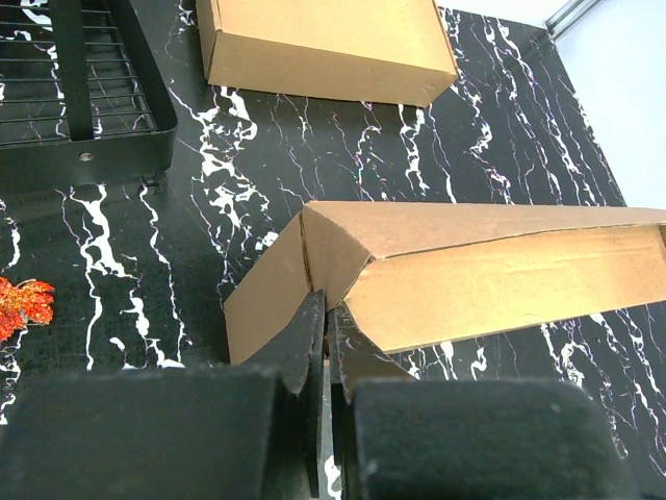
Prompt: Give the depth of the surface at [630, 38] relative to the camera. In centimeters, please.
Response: 64.2 cm.

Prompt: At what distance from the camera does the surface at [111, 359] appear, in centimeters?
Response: 27.7 cm.

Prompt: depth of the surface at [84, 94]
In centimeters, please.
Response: 21.7 cm.

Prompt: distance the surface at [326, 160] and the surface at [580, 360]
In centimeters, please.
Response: 37.2 cm.

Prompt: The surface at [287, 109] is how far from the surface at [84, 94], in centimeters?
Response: 21.6 cm.

